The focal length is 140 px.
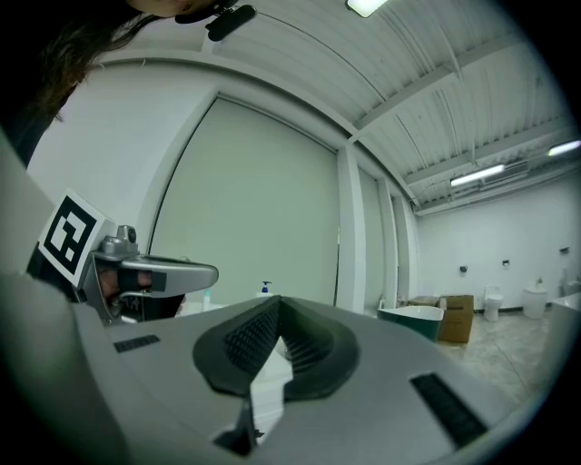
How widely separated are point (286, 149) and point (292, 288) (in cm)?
122.9

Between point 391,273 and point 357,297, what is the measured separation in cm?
91.4

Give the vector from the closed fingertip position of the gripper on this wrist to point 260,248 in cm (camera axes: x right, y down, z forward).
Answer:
(-18.1, 6.6, 83.5)

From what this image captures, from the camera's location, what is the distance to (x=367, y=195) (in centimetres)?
172.3

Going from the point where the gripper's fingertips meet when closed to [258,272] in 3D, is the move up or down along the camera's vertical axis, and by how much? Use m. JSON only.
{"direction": "down", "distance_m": 0.233}

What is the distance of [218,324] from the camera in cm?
6.4

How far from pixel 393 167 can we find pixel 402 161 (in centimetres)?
30.5

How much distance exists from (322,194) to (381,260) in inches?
50.60

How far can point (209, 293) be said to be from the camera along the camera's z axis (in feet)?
1.701

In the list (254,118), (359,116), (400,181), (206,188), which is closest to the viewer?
(206,188)

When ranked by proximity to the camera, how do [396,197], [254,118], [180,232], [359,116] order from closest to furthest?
[180,232] → [254,118] → [359,116] → [396,197]

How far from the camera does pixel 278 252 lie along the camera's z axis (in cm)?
100.7

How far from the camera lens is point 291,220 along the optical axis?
43.44 inches

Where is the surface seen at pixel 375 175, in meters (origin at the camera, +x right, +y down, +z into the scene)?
(1.413, -0.891, 1.888)

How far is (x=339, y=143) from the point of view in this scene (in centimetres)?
145.6

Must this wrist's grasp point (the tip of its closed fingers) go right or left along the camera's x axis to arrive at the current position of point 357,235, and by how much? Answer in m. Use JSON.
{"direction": "right", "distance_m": 0.676}

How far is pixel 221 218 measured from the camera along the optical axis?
0.834 metres

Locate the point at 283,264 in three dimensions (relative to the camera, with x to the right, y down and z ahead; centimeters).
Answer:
(-2.5, 25.2, 101.7)

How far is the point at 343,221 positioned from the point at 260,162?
0.971 metres

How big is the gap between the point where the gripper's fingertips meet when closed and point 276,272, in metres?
0.910

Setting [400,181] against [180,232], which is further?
[400,181]

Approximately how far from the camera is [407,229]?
80.80 inches

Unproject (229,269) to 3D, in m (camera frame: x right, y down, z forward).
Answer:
(-0.367, 0.241, 0.818)

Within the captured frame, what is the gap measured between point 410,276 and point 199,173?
3.209m

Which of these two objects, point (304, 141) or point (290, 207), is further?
point (304, 141)

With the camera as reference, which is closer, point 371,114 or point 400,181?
point 371,114

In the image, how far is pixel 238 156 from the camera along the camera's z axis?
0.940 m
